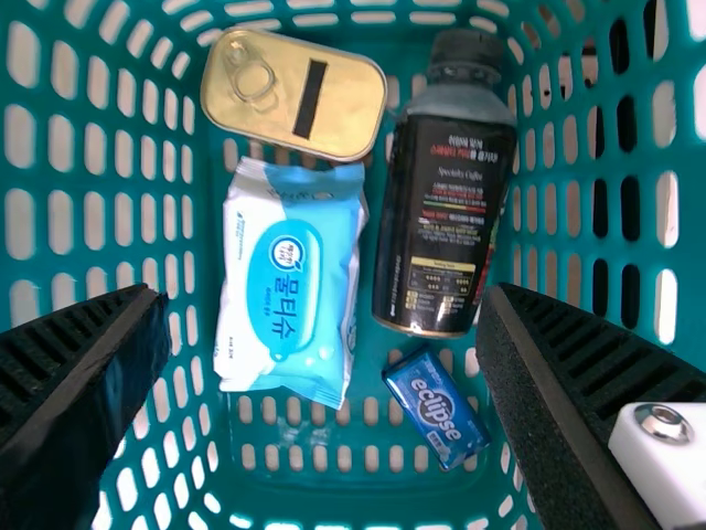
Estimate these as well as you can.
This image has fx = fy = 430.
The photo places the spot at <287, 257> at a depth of 24.6 cm.
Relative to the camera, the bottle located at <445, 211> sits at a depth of 22.4 cm.
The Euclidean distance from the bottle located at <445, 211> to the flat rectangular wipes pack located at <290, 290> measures 9.7 cm.
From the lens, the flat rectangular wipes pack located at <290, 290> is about 24.8 cm away.
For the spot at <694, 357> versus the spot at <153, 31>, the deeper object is the spot at <153, 31>.
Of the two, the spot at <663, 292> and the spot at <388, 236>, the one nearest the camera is the spot at <663, 292>.
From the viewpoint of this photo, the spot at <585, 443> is 6.7 cm away.
